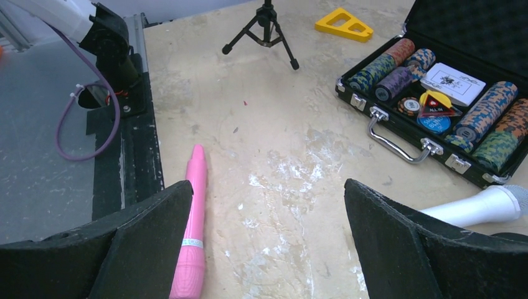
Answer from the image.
- the pink microphone near (187, 281) side relative to gripper (left/right): Left.
- the white microphone near (499, 204) side relative to gripper (left/right): Right.
- end effector approach distance the white microphone near (499, 204): 104 millimetres.
